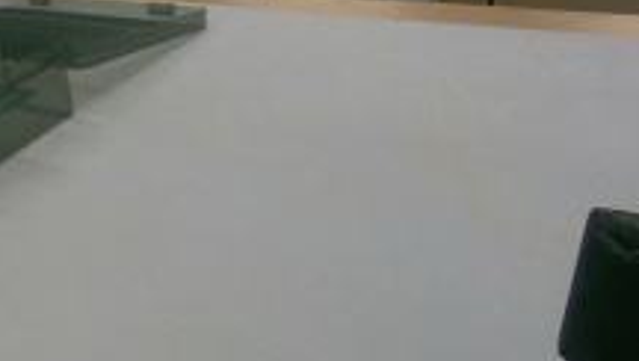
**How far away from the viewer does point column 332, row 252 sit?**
236 millimeters

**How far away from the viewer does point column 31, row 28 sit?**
443 millimeters

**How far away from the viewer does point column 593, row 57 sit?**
372 millimeters

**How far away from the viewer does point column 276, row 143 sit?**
306 millimeters

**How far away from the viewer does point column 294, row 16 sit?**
459 millimeters

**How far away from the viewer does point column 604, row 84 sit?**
344 millimeters

